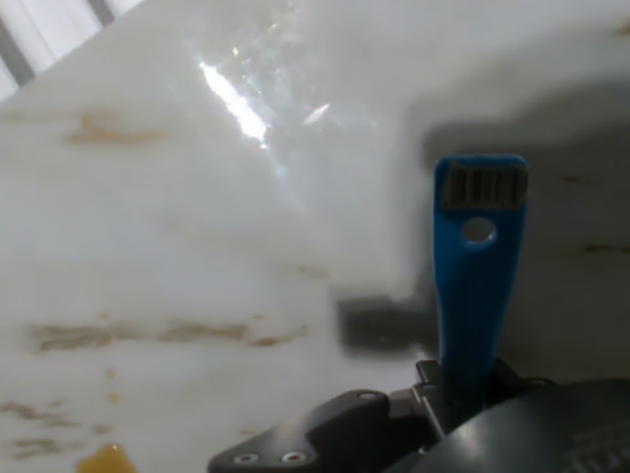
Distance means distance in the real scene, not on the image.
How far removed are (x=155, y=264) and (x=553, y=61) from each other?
0.199 metres

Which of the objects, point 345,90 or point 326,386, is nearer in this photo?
point 345,90

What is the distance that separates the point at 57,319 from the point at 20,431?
0.201 ft

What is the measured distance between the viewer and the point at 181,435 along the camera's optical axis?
29.6 cm

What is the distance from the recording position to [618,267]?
26.8cm

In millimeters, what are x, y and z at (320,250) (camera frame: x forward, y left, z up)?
(273, -3, -6)

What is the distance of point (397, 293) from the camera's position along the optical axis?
0.275 metres

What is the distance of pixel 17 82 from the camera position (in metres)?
0.266

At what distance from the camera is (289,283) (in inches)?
10.91

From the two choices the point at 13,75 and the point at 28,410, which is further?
the point at 28,410

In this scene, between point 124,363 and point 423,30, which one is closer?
point 423,30

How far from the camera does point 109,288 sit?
0.927 feet

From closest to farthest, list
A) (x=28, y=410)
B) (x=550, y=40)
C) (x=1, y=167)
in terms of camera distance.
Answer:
1. (x=550, y=40)
2. (x=1, y=167)
3. (x=28, y=410)

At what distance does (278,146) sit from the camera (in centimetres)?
26.5

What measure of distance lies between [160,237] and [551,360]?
193 millimetres

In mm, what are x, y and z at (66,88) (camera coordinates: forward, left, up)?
(266, 106, 63)

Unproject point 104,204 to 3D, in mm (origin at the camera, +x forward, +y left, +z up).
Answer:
(275, 94, 14)

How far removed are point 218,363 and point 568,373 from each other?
169 mm

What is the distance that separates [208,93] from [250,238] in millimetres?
66

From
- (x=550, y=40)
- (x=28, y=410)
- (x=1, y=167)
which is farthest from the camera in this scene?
(x=28, y=410)

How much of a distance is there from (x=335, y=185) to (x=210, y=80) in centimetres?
7.0

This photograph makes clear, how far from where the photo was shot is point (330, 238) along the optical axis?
272mm

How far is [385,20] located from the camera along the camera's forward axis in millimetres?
251
